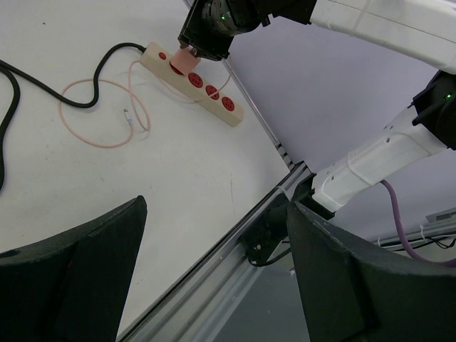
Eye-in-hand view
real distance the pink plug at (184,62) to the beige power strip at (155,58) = 0.054 m
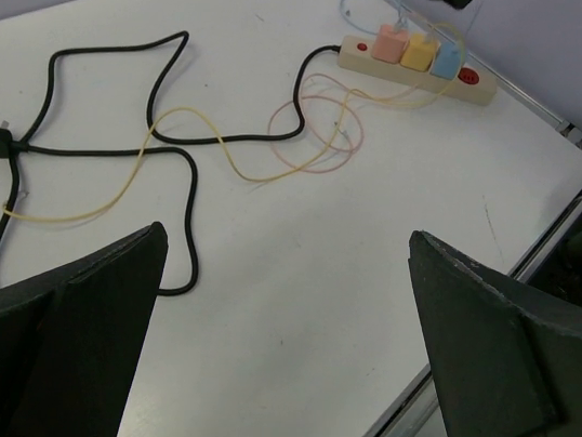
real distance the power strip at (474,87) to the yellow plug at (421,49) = 0.105 m
